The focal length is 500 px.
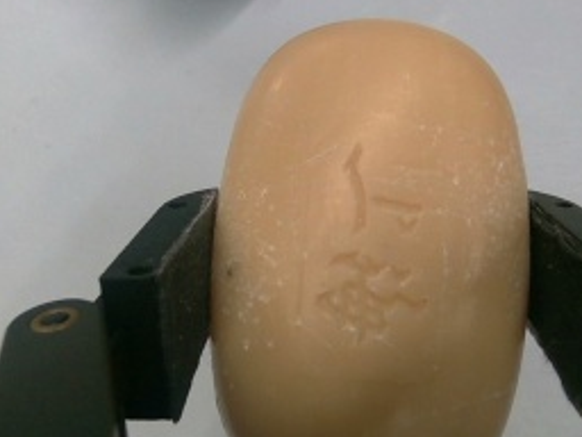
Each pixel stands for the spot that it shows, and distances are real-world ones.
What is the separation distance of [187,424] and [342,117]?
142 millimetres

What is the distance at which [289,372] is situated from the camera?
0.074 meters

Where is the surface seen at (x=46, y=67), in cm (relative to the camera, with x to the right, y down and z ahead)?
(-10.5, -6.5, 22.4)

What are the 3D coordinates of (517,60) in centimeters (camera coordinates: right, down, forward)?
(9.6, -6.7, 20.3)

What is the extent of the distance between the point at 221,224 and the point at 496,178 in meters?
0.047

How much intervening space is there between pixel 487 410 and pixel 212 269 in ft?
0.170

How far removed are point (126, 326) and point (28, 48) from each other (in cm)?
20.0

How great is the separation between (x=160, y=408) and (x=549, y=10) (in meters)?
0.221

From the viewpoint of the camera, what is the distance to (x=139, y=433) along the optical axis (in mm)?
179

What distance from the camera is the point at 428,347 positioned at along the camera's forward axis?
0.234ft

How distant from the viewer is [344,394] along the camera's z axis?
0.235 feet

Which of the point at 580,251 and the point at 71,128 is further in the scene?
the point at 71,128

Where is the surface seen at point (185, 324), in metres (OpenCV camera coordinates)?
(-0.017, 0.017, 0.080)

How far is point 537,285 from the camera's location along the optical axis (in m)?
0.086

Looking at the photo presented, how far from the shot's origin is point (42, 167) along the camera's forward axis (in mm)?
212

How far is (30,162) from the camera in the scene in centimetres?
21.3

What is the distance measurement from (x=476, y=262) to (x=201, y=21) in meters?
0.188

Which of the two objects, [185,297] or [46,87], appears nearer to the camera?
[185,297]

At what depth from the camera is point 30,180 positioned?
0.691 ft

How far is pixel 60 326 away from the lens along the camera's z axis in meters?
0.071

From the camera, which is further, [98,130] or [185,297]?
[98,130]
